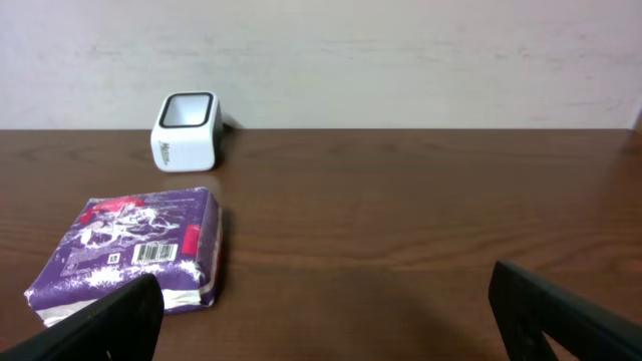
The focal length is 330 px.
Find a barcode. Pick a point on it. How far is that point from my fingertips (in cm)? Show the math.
Where the fingertips would meet: pixel (317, 298), depth ~ 9.5 cm
Barcode: pixel (152, 252), depth ~ 25.7 cm
Forward = object depth - fingertip depth = 25.7 - 9.5 = 16.2 cm
Right of the fingertips ~ -13.1 cm
Down from the fingertips ~ 2.3 cm
Straight-line distance = sqrt(forward**2 + right**2 + down**2) = sqrt(16.2**2 + (-13.1)**2 + 2.3**2) = 21.0 cm
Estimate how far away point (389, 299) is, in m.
0.283
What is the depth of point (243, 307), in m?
0.280
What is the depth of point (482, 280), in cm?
29.8
